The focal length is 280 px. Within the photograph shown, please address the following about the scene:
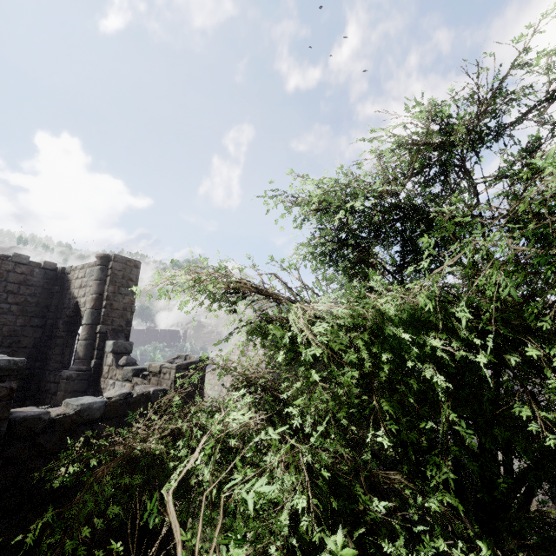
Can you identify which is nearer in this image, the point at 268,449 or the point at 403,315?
the point at 403,315

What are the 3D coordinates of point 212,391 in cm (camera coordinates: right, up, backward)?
(-618, -1068, -2619)

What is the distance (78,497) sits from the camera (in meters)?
2.98

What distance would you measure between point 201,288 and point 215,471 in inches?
123

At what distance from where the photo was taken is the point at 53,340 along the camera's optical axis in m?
13.2

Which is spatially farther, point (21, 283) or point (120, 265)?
point (21, 283)

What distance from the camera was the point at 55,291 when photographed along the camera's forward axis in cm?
1380

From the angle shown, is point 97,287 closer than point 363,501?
No

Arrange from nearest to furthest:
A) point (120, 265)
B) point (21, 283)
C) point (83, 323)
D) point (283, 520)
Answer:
point (283, 520) < point (83, 323) < point (120, 265) < point (21, 283)

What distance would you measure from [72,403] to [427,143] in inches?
352

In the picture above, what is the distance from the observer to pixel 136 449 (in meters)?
3.80

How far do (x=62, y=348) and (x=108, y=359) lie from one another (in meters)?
4.21

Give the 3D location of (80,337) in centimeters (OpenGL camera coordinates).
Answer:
(-787, -237, -1107)

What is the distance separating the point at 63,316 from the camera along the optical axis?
524 inches

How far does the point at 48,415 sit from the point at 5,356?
60.5 inches

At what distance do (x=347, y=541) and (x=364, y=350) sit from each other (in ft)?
8.14

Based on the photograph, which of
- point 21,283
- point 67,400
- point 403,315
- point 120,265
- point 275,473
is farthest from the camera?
point 21,283

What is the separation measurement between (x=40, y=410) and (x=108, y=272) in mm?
6833

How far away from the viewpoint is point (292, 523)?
3.39 m

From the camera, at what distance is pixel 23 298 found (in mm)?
13078

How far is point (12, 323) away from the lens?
12656 millimetres

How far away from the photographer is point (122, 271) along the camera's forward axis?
12.1m

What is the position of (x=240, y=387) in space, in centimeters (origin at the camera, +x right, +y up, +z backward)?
(-70, -203, -513)
